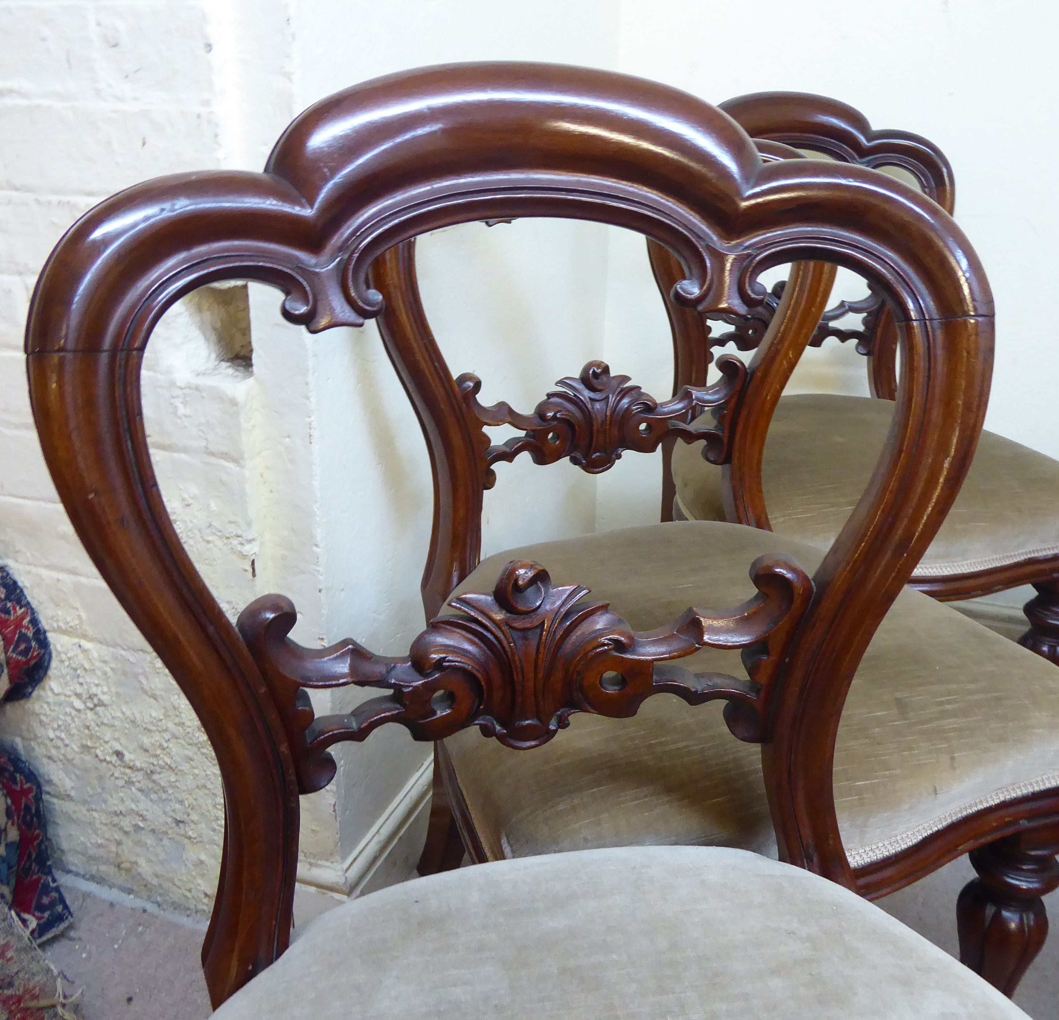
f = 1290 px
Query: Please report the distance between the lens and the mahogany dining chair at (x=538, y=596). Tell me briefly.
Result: About 650 millimeters from the camera.
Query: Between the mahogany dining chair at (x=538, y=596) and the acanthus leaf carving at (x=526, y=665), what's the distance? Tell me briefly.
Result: Around 37 millimeters, point to point.
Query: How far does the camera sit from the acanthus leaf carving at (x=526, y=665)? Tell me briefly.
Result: It's roughly 659 millimeters from the lens.
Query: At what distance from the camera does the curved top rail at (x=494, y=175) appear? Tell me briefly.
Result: Looks like 604 millimeters.
